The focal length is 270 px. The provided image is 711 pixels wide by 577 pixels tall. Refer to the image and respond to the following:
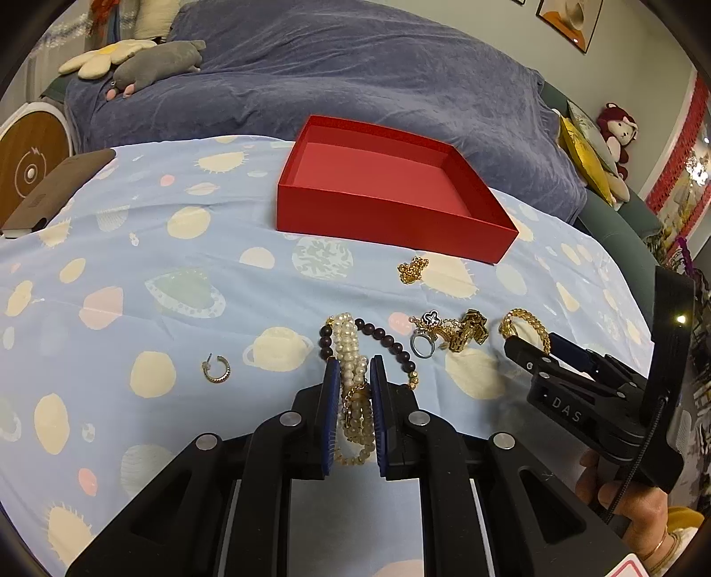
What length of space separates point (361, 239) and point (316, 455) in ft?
0.694

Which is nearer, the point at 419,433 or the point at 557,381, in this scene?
the point at 419,433

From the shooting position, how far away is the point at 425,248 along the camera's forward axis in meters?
0.263

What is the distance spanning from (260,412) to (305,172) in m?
0.282

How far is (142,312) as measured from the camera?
0.155 meters

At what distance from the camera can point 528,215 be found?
1.398ft

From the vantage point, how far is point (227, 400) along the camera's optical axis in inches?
5.57

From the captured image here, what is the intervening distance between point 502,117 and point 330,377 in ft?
4.529

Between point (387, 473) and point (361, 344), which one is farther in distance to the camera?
point (361, 344)

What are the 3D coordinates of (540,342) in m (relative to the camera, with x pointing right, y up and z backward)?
(0.185, -0.045, -0.232)

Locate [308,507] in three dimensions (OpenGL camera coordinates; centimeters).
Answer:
(-2.6, -11.3, -11.5)

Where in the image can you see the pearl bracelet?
[349,351]

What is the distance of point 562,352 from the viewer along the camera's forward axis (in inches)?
7.61

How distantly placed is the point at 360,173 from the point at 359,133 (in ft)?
0.313

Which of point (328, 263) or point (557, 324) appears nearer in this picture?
point (328, 263)

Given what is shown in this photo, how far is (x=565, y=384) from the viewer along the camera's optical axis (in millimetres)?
117

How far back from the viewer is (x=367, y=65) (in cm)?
82.5

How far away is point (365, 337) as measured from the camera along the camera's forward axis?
7.61 inches
